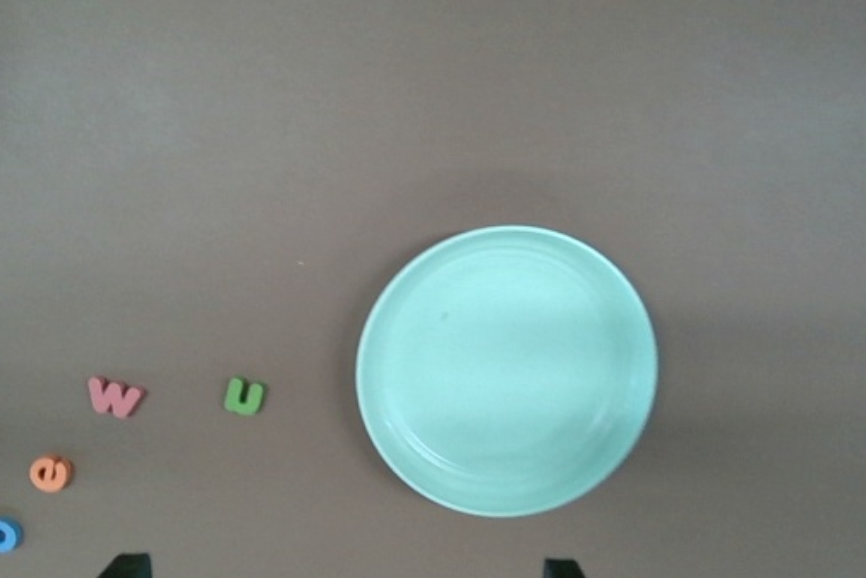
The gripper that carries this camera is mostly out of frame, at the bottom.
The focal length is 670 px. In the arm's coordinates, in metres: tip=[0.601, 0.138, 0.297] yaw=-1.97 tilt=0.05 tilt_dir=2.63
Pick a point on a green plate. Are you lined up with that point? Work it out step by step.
Green plate: at (508, 367)
Going straight down, the gripper lands at: (378, 352)
Gap right in the picture ≈ 0.089 m
Gap up in the picture ≈ -0.015 m
Picture right, in the arm's axes = (cos(yaw), sin(yaw)) = (cos(-1.97), sin(-1.97)) = (-0.389, -0.921)
Picture up, in the arm's axes = (-sin(yaw), cos(yaw)) = (0.921, -0.389)
Move = gap right · picture right + gap up · picture up = 0.089 · (-0.389, -0.921) + (-0.015) · (0.921, -0.389) = (-0.048, -0.076) m
New position = tip + move = (0.601, 0.138) + (-0.048, -0.076) = (0.553, 0.062) m
Distance to move = √((-0.048)² + (-0.076)²) = 0.090 m
Lined up (within 0.02 m)? 0.090 ≥ 0.02, so no
